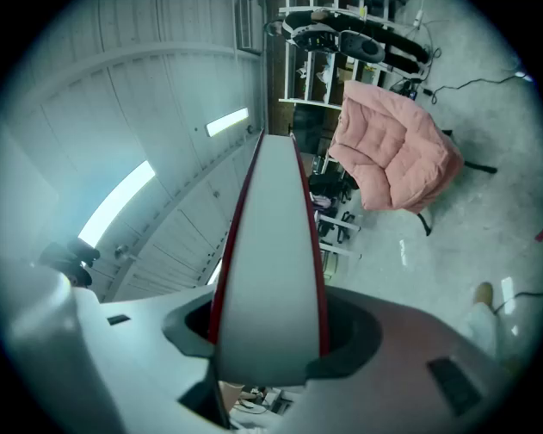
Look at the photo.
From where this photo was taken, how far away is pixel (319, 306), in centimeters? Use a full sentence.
The depth of pixel (319, 306) is 6.4 cm.
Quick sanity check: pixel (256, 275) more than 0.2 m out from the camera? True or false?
false
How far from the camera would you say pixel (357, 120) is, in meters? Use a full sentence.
The depth of pixel (357, 120) is 0.709 m.
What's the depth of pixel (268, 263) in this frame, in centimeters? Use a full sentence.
From where the picture was taken, pixel (268, 263) is about 7.8 cm away.
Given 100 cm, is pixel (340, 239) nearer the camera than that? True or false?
false
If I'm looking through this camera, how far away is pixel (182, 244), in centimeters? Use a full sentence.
Pixel (182, 244) has a depth from the camera of 211.5 cm.
